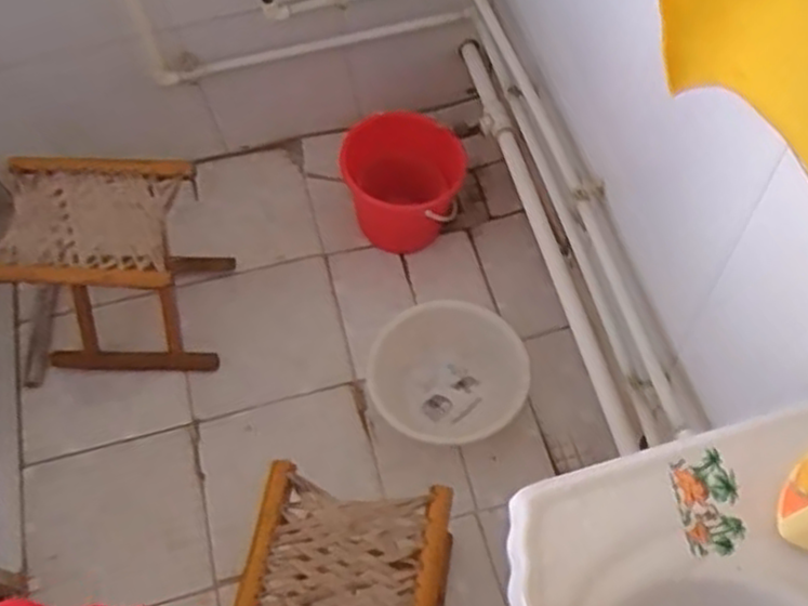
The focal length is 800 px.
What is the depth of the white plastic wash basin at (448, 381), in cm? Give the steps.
Opposite edges: (365, 372), (530, 372)
True size ~ 30.8 cm
Apparent size = 530 - 365 = 165 px
Depth = focal length * true size / apparent size = 800 * 30.8 / 165 = 149.3 cm
